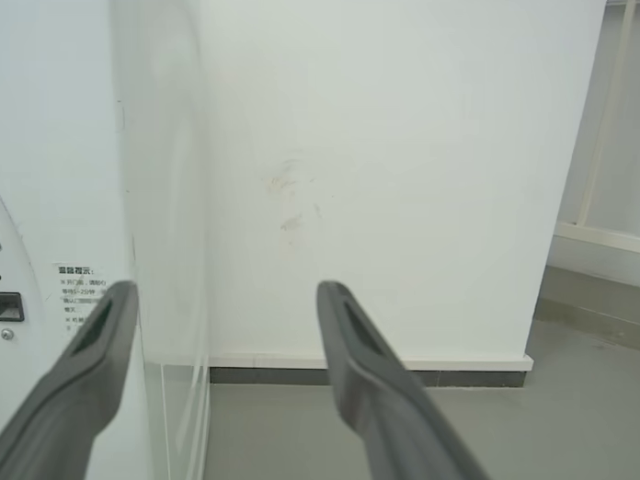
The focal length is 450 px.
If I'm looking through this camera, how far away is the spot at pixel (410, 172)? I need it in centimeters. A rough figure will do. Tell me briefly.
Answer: Around 93 cm.
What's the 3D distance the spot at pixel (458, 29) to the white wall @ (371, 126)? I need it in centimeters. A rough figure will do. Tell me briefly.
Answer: Estimated: 21 cm.
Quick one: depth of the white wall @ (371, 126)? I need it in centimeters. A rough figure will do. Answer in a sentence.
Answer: The camera is 89 cm from the white wall @ (371, 126).
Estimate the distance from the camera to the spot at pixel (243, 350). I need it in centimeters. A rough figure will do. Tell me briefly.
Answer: Close to 100 cm.
